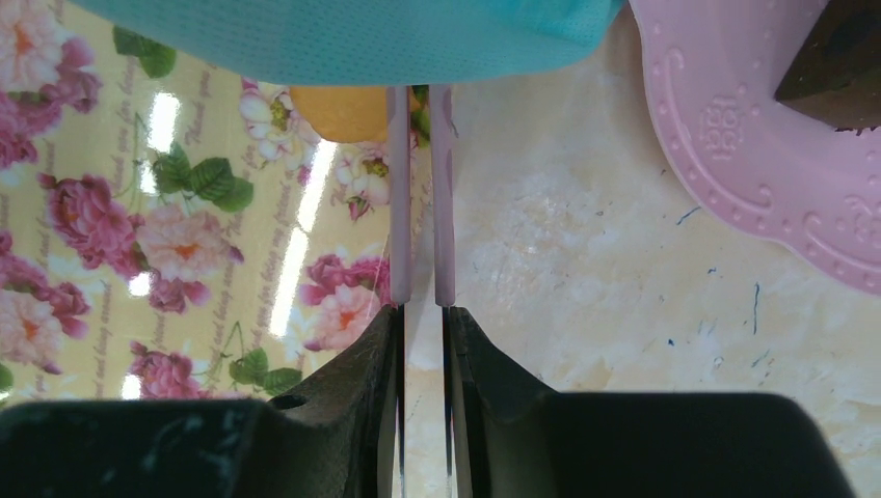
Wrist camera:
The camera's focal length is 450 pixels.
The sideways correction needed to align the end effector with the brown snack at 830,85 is 13 cm to the right.
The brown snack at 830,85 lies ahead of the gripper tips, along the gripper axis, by 5 cm.
